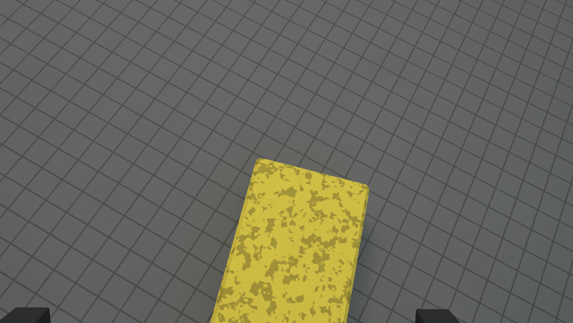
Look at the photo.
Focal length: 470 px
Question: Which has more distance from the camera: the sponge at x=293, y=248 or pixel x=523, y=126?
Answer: pixel x=523, y=126

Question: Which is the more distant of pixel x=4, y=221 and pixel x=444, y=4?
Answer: pixel x=444, y=4

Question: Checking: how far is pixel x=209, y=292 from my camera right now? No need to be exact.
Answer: 10 inches

